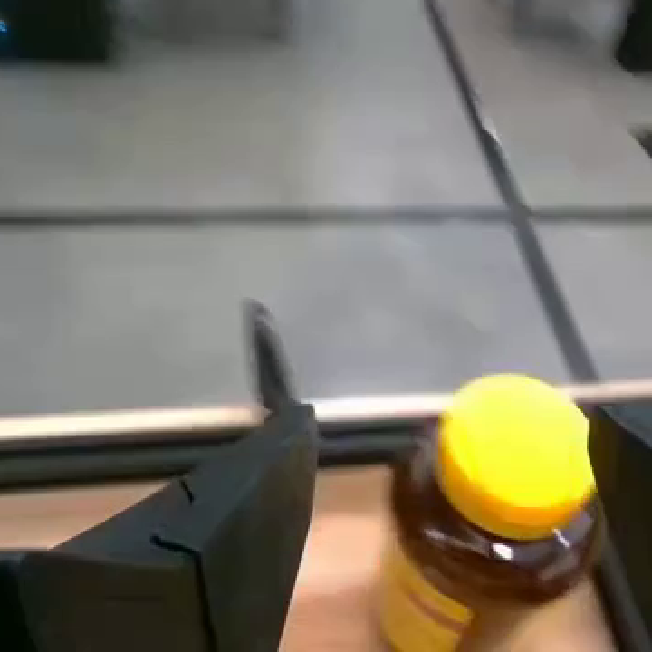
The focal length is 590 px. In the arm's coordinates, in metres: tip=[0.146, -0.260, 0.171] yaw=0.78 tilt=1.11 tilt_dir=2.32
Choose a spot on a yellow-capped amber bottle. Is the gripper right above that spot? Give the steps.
Yellow-capped amber bottle: at (493, 486)
Where the gripper would land: (426, 580)
Gap right in the image ≈ 0.013 m
Gap up in the image ≈ 0.011 m
Image right, in the arm's axes = (cos(yaw), sin(yaw)) = (cos(0.78), sin(0.78)) = (0.711, 0.703)
Image up, in the arm's axes = (-sin(yaw), cos(yaw)) = (-0.703, 0.711)
Move = gap right × image right + gap up × image up = 0.013 × (0.711, 0.703) + 0.011 × (-0.703, 0.711) = (0.002, 0.017) m
New position = tip + move = (0.146, -0.260) + (0.002, 0.017) = (0.148, -0.243) m
Distance to move = √(0.002² + 0.017²) = 0.017 m
Lined up (within 0.02 m)? 0.017 < 0.02, so yes
